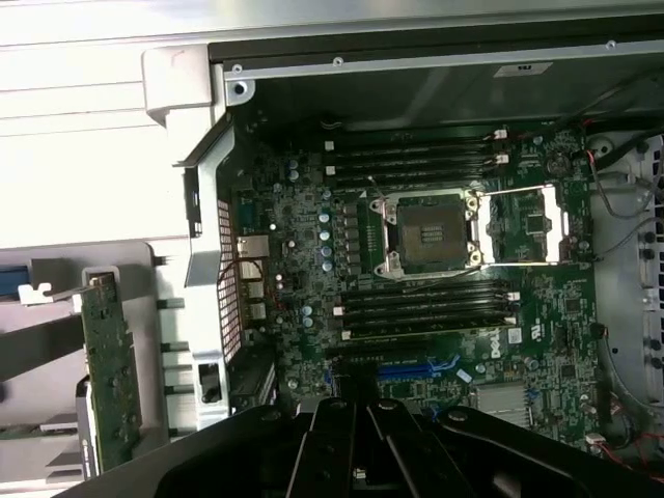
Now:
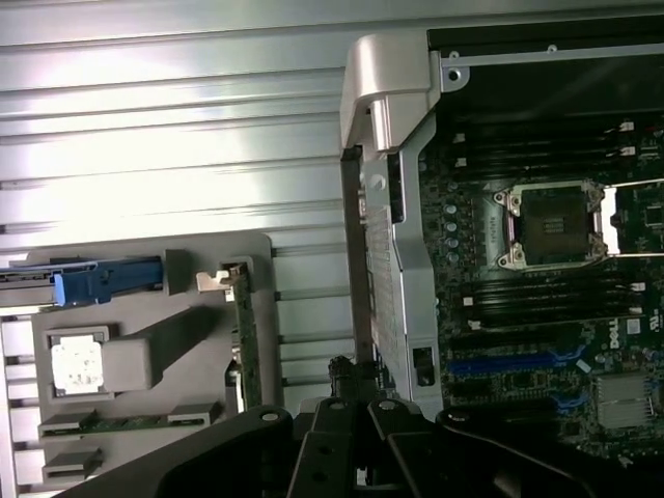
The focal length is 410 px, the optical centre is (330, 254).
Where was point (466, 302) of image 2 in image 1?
[336, 312]
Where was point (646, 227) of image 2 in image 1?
[527, 236]
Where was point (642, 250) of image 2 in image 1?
[523, 259]
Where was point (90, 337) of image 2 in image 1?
out of view
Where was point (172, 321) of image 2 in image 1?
[23, 331]
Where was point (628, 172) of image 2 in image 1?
[508, 180]
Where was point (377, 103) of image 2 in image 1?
[167, 117]
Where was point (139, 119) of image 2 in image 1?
[19, 128]
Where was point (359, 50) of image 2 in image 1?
[144, 65]
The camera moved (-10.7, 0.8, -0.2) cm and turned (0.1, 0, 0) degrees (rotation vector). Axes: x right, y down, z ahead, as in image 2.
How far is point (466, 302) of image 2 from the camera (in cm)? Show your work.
Same point in image 1: (336, 312)
Lens distortion: small
With the camera's turn undone = (336, 312) rotated by (-0.1, 0, 0) degrees = (336, 313)
Parallax in x = 336 - 466 = -130 px
Pixels from centre = 336 - 330 = 6 px
Depth = (focal length * move right - pixels from centre * move ahead) / parallax = (410 * (-10.7) - 6 * (-0.2)) / (-130) = (-4387 - (-1.2)) / (-130) = -4385.8 / (-130) = 33.7 cm
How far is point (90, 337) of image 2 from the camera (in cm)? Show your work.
Same point in image 1: out of view, so can't triangulate
Depth ≈ 34.8 cm
